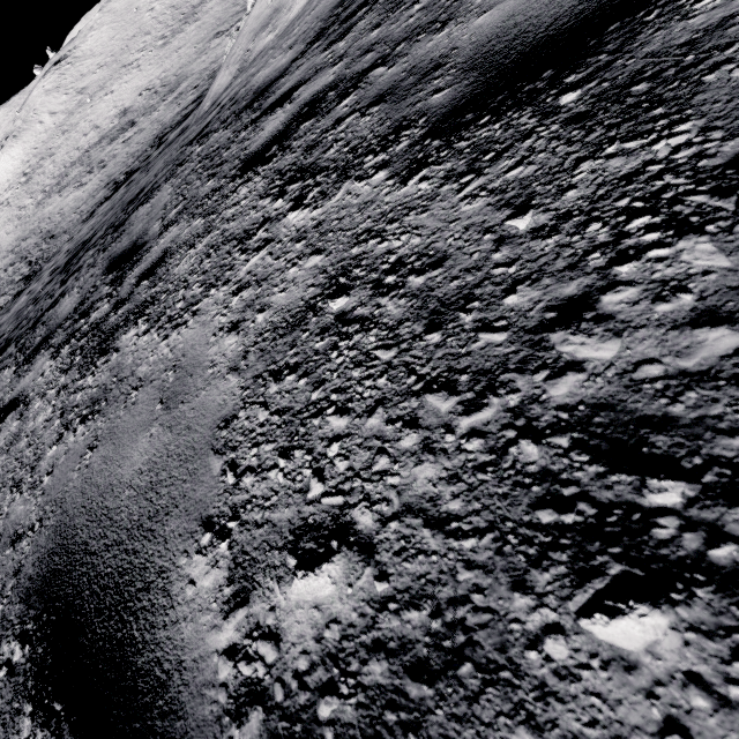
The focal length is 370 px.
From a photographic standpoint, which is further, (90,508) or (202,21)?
(202,21)

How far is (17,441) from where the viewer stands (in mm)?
2912

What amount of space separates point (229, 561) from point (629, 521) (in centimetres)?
92

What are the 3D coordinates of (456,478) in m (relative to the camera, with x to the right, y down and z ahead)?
(0.17, 0.22, 0.74)

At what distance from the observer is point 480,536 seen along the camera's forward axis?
662 mm

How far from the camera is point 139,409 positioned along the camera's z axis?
6.07 ft

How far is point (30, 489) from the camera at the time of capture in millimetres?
2170

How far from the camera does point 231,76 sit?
728cm

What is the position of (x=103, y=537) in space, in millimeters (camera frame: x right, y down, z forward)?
(-1016, 642, 1411)

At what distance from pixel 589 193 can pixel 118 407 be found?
2318 millimetres

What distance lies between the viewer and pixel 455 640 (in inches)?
23.6

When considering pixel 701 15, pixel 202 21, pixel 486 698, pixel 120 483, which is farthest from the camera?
pixel 202 21

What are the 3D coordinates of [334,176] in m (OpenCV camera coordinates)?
(-0.18, -0.98, 1.87)

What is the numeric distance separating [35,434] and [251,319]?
233cm

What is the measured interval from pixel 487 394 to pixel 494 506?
9.2 inches

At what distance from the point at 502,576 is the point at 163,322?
2348mm

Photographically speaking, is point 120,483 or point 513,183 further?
point 120,483

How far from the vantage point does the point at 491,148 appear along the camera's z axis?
48.3 inches

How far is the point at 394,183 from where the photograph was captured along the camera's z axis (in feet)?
4.87

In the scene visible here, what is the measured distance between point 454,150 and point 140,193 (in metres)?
7.65

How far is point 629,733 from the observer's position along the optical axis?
44cm

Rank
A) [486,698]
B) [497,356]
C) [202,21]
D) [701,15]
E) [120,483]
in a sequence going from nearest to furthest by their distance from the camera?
[486,698]
[497,356]
[701,15]
[120,483]
[202,21]

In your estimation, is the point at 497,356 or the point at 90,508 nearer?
the point at 497,356
